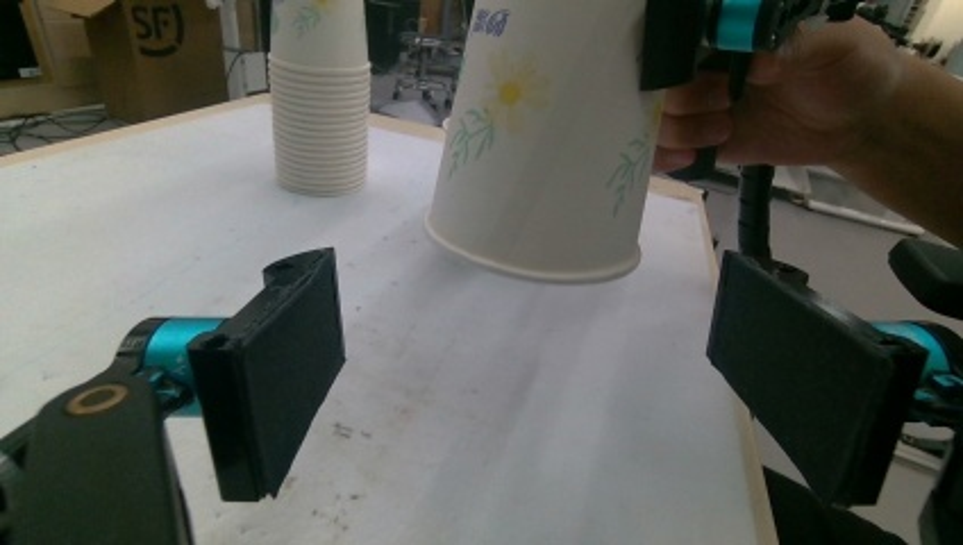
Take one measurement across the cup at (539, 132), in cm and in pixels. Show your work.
Actual size ≈ 5.5 cm
Edge pixels: (447, 118), (651, 149)
Size in pixels = √((651 - 447)² + (149 - 118)²) = 206 px
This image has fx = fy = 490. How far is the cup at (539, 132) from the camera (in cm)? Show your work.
Distance from the camera = focal length × actual size / size in pixels = 490 × 5.5 / 206 = 13.1 cm
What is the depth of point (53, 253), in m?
0.276
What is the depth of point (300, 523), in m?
0.165
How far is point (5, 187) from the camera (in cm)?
33.1
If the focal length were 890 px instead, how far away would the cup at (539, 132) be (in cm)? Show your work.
Distance from the camera = focal length × actual size / size in pixels = 890 × 5.5 / 206 = 23.8 cm
